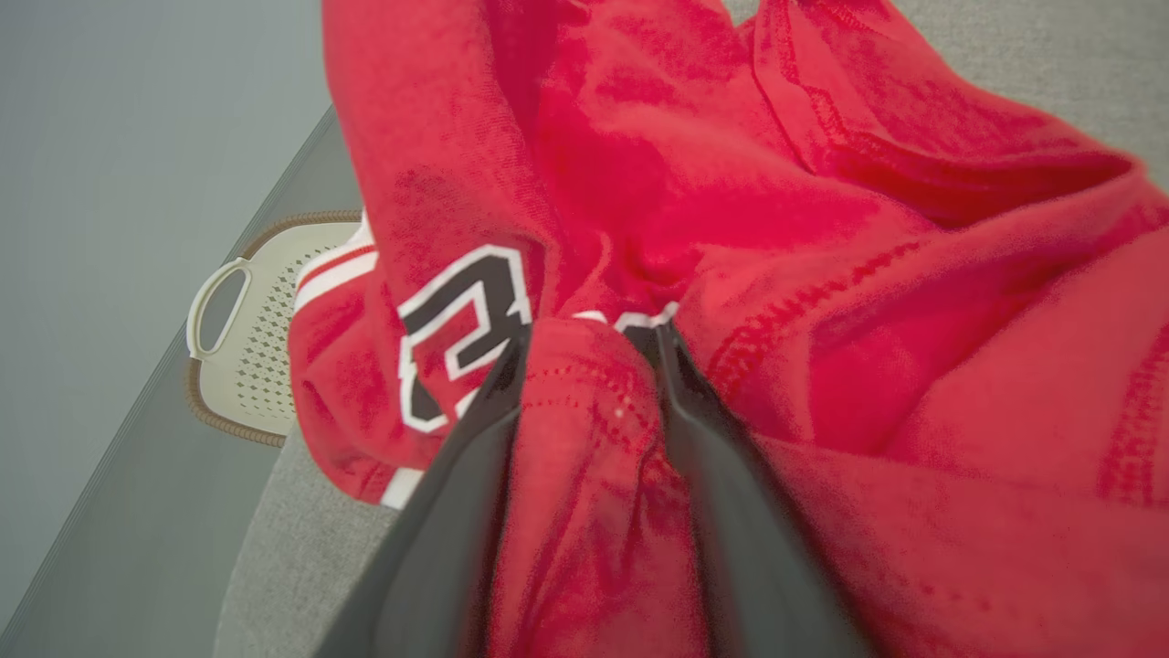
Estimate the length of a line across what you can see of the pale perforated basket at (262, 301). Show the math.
Actual size ≈ 23.6 cm
Edges: (221, 430), (290, 217)
Apparent size = √((290 − 221)² + (430 − 217)²) = 224 px
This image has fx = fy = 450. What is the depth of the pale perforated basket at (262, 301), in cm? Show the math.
Distance = focal length × actual size ÷ apparent size = 450 × 23.6 ÷ 224 = 47.4 cm
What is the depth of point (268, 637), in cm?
14.2
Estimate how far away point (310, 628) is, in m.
0.14
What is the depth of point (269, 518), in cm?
15.8
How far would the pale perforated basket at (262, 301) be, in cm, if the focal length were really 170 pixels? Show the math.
Distance = focal length × actual size ÷ apparent size = 170 × 23.6 ÷ 224 = 17.9 cm
